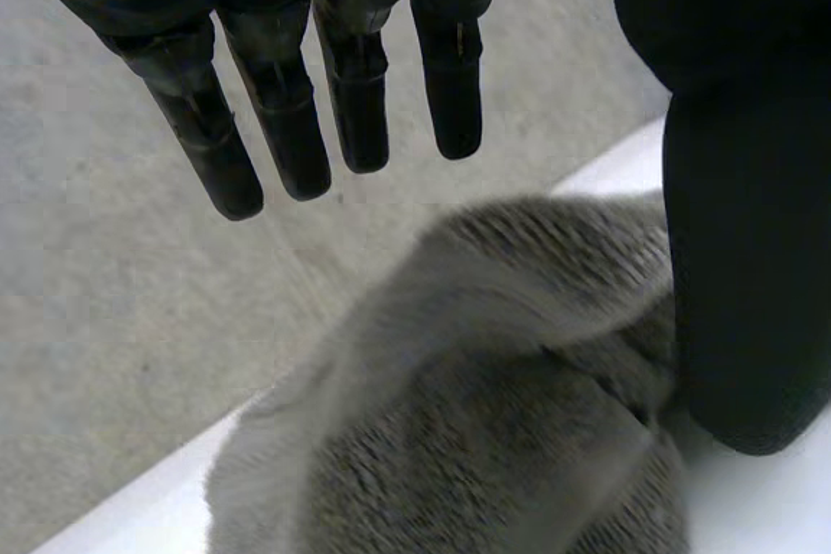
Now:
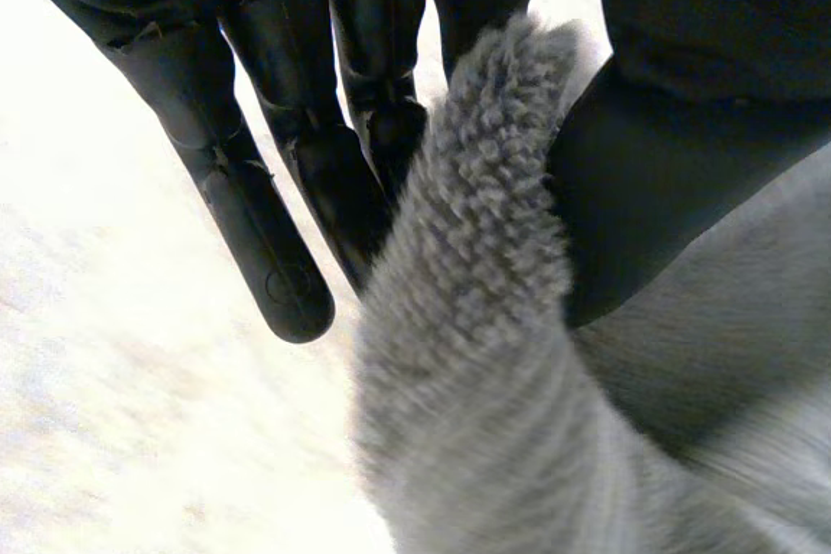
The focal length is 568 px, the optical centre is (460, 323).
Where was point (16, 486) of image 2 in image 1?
out of view
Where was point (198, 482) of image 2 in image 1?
[148, 341]
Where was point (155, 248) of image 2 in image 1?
[83, 112]
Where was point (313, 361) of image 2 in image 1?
[253, 230]
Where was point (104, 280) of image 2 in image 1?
[33, 143]
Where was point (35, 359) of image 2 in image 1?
out of view
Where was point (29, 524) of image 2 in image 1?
out of view
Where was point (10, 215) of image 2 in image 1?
out of view
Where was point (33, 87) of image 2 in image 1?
out of view
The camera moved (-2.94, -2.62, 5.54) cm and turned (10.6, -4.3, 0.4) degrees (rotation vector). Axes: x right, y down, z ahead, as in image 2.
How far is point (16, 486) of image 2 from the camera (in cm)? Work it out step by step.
In image 1: out of view, so can't triangulate
Depth by eye ≈ 53.9 cm
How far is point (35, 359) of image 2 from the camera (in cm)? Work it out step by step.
In image 1: out of view, so can't triangulate
Depth by eye ≈ 55.9 cm
